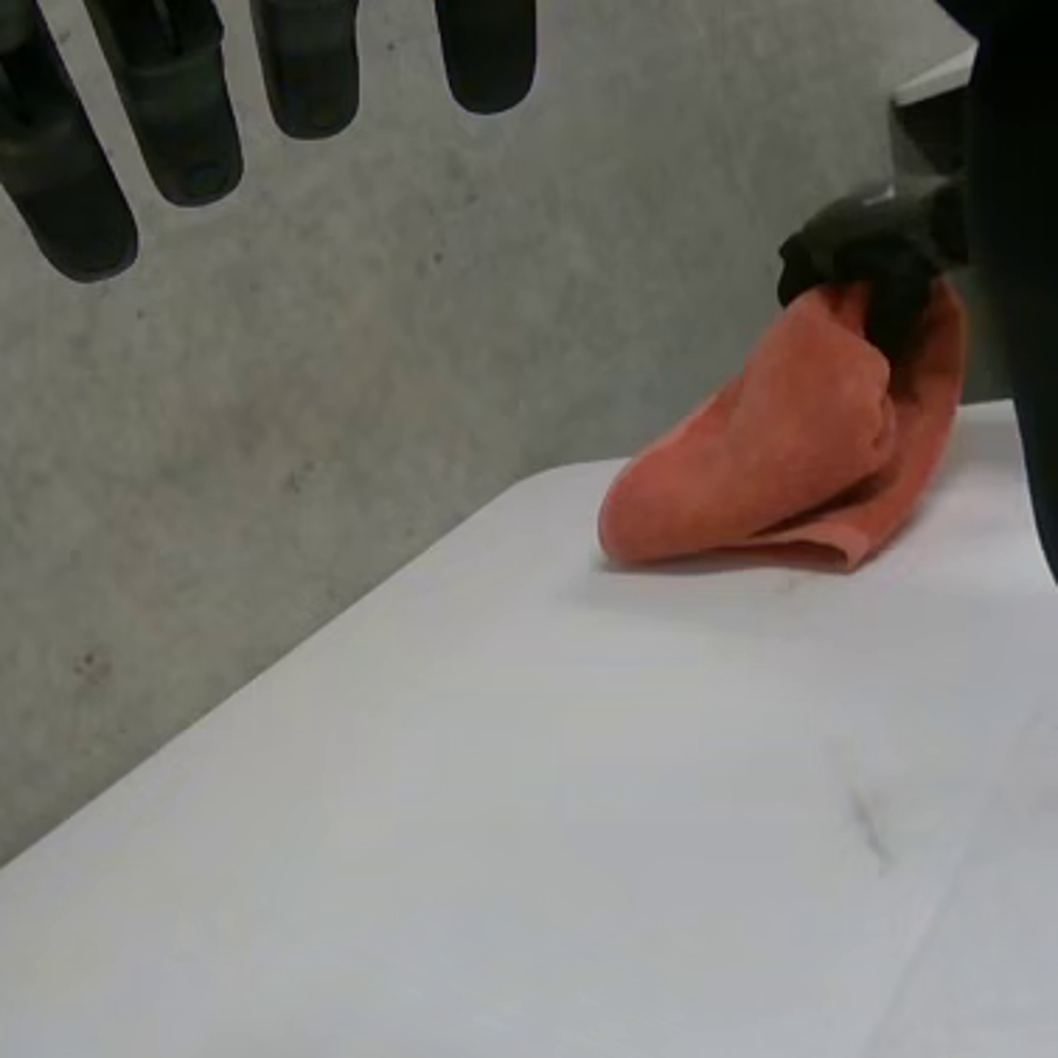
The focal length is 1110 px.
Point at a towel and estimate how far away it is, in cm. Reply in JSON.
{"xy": [815, 450], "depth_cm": 60.5}
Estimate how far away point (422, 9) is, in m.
0.95
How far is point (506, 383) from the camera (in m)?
1.01
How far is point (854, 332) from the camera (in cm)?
60.4
